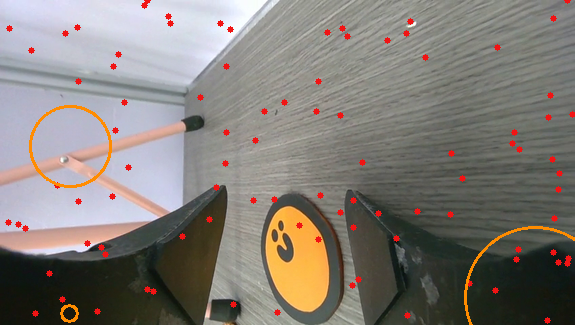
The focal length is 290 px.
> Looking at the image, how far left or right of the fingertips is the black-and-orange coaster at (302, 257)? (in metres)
right: 0.011 metres
